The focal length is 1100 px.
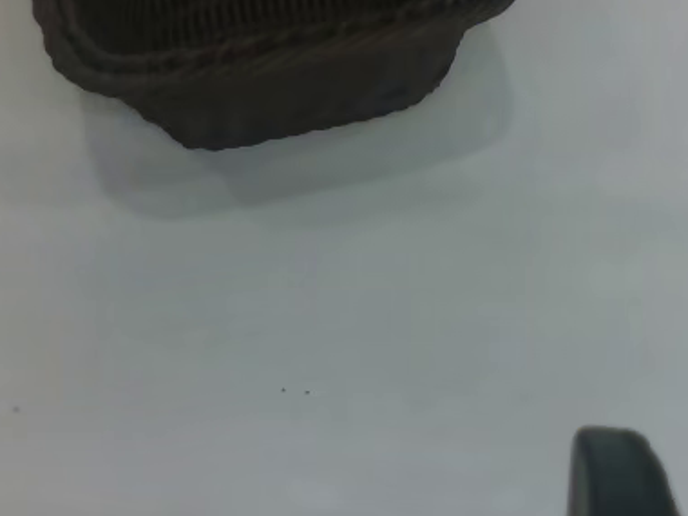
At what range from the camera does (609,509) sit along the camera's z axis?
105mm

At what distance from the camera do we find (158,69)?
0.420m

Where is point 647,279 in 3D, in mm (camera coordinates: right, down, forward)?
(134, 10, 486)

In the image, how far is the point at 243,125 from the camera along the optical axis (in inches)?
19.31

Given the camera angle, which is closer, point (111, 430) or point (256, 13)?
point (111, 430)

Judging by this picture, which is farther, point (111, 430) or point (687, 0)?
point (687, 0)

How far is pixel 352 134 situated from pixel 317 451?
0.159 m

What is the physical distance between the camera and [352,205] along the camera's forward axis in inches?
19.87

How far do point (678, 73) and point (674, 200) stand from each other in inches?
3.02

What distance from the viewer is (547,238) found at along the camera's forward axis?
0.497 metres

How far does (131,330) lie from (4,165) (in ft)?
0.353

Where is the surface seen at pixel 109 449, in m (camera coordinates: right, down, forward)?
(-0.093, 0.077, 0.445)

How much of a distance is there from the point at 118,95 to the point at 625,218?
233 millimetres

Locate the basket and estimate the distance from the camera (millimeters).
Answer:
(283, 98), 468 millimeters

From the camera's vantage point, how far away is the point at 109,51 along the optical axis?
1.441 feet

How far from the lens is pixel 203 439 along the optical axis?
447 millimetres

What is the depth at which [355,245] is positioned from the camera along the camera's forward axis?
49.4 centimetres

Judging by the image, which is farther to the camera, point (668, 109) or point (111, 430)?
point (668, 109)
